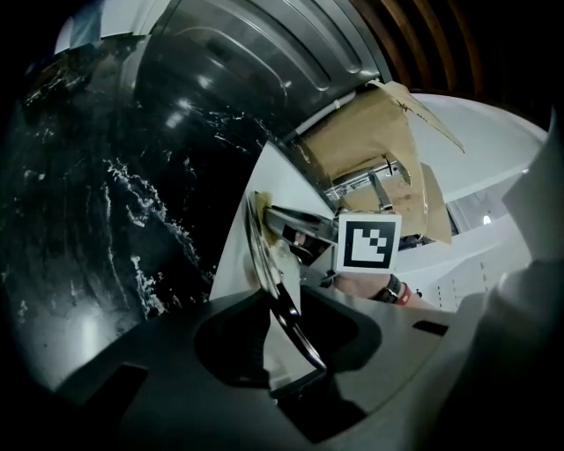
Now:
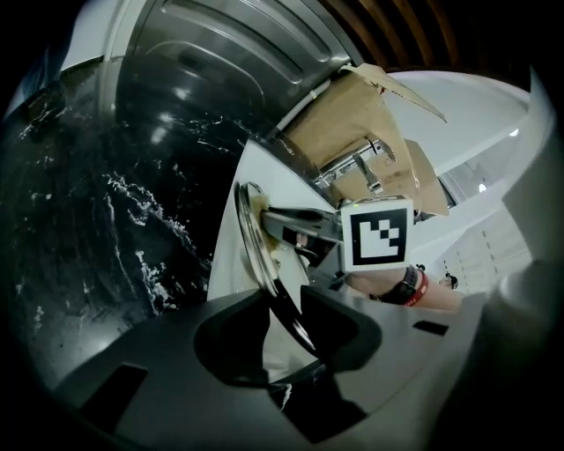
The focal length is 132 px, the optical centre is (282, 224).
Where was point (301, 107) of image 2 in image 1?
[323, 115]
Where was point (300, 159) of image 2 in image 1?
[315, 168]
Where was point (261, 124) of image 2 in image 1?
[280, 126]
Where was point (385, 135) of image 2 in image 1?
[403, 157]
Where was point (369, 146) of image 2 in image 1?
[386, 166]
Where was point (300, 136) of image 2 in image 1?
[318, 144]
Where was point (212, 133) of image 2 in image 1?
[232, 129]
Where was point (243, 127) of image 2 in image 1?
[264, 127]
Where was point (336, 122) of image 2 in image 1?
[356, 136]
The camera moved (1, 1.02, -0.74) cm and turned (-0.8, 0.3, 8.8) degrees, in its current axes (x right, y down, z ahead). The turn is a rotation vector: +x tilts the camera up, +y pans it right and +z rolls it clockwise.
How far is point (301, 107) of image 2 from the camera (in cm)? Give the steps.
In image 1: (323, 115)
Lens distortion: too large to triangulate
Estimated depth ≈ 33.3 cm
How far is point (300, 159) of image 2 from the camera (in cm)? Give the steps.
In image 1: (315, 168)
Lens distortion: small
With the camera's turn undone = (315, 168) rotated by (0.8, -0.3, -8.8) degrees = (305, 162)
Disparity in x = 305 − 300 = 5 px, too small to triangulate
Estimated depth ≈ 28.1 cm
